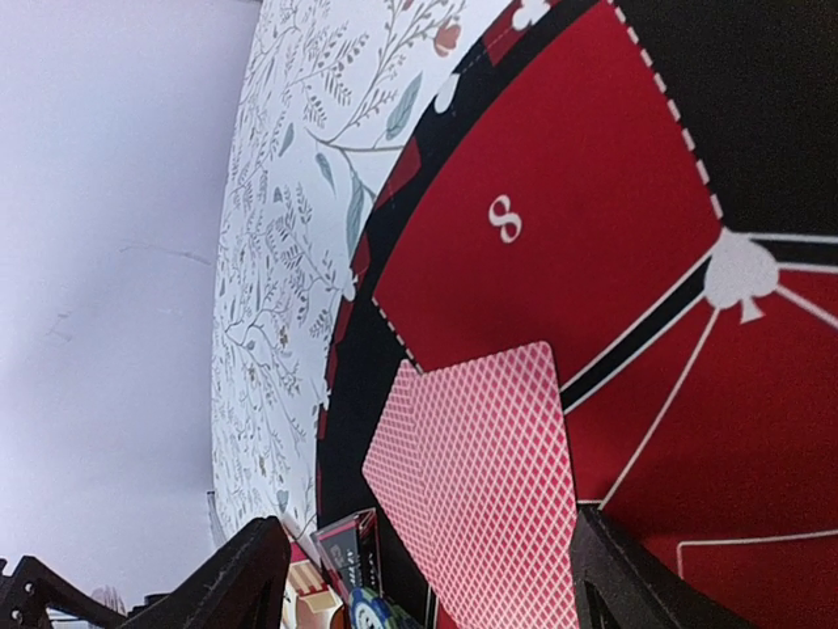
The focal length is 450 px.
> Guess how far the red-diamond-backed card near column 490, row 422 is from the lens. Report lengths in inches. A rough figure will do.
Roughly 5 in.
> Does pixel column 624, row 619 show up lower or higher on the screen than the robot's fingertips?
Lower.
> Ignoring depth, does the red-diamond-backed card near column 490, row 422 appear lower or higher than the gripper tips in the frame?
Higher.
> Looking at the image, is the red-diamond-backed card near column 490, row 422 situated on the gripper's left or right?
Right.
